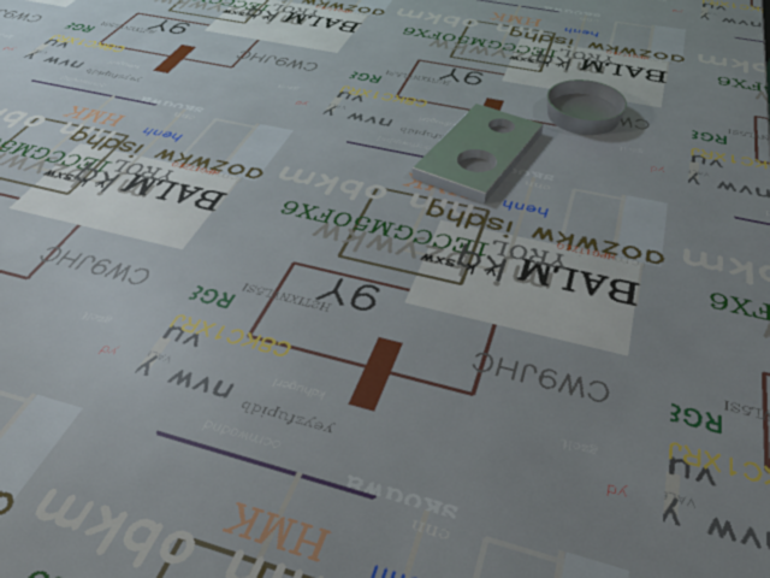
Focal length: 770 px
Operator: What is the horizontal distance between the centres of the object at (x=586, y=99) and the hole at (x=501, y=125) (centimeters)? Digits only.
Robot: 7
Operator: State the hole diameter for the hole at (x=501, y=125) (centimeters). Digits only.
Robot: 2
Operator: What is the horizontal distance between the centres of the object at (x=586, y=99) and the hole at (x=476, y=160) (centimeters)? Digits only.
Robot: 11
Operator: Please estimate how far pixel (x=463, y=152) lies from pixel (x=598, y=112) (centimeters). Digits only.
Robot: 12
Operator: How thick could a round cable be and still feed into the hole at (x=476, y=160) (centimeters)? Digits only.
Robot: 3
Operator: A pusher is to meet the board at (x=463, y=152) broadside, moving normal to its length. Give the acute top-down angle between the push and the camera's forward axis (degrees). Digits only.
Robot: 59
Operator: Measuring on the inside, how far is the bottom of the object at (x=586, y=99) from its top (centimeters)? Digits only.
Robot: 1
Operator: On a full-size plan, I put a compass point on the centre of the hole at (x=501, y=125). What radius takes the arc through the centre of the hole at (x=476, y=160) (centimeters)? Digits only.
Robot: 5
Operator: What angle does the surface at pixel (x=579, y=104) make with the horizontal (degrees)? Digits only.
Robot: 0
